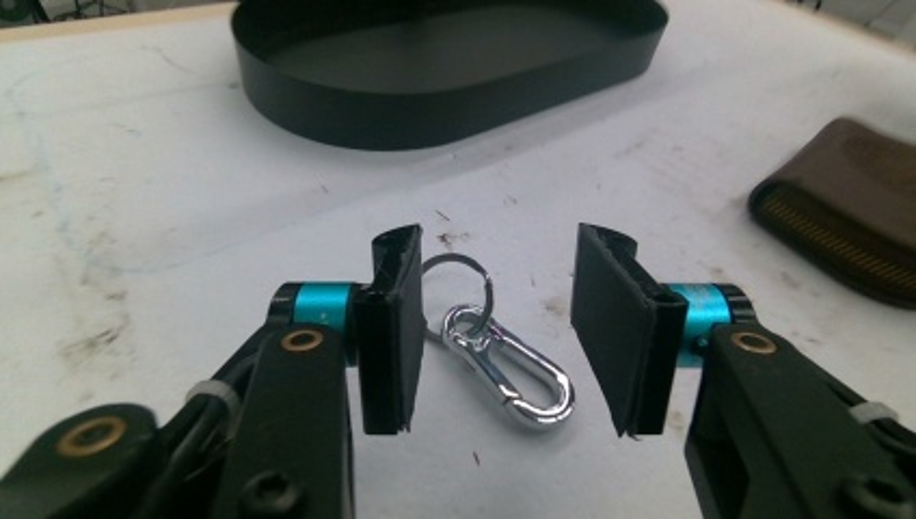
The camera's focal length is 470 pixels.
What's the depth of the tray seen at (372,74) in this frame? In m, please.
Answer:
0.27 meters or so.
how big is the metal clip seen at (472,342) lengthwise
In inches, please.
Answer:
About 2 inches, I think.
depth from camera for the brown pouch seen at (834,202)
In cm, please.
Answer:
It's roughly 20 centimeters from the lens.
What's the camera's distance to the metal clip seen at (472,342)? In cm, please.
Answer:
15 centimeters, roughly.
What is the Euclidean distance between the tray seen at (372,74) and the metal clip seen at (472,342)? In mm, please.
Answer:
My estimate is 192 millimeters.
